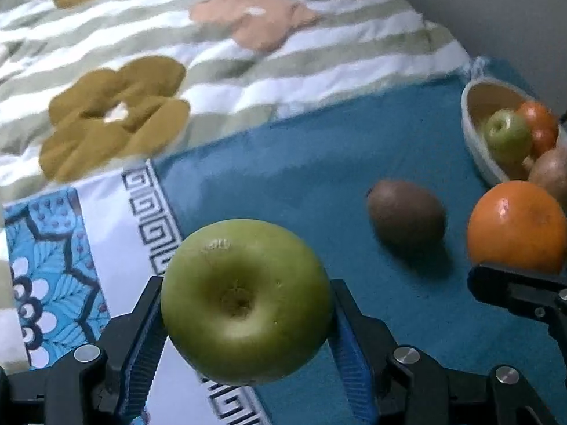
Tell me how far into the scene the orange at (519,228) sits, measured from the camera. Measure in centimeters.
Looks like 11.7 centimeters.
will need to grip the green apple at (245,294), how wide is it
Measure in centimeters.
Just about 4.6 centimeters.
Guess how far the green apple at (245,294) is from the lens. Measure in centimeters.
Close to 8.7 centimeters.
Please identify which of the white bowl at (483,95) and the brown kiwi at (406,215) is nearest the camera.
The brown kiwi is closest.
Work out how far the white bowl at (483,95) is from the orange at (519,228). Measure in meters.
approx 0.302 meters
